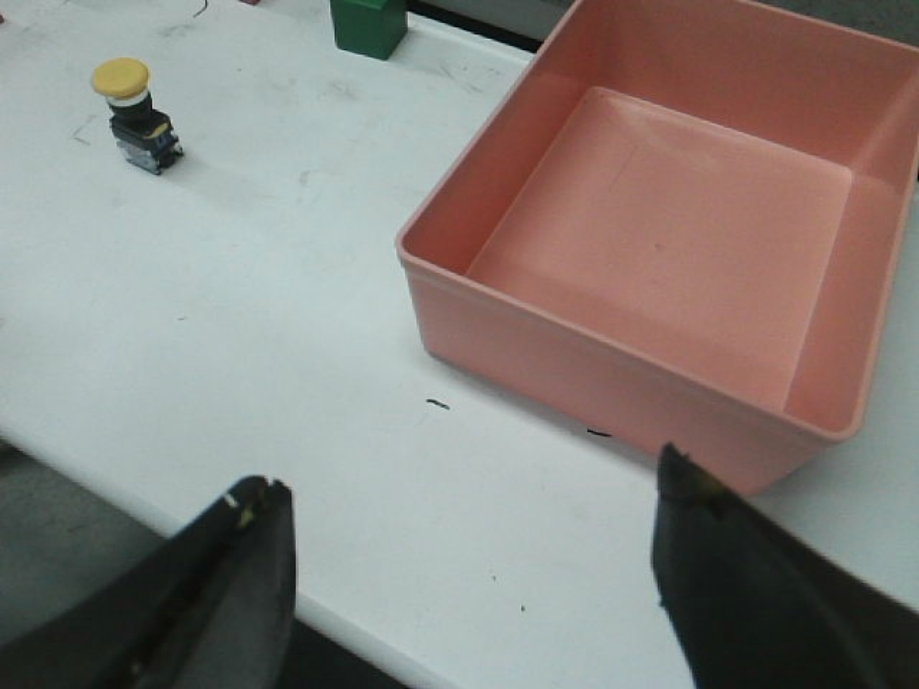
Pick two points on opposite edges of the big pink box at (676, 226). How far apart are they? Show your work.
Physical size: about 23.7 cm
Opposite edges: (454, 164), (890, 287)
Size in pixels = sqrt((890 - 454)^2 + (287 - 164)^2) = 453 px
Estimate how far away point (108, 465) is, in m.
0.407
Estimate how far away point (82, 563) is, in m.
1.115
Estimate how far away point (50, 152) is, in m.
0.547
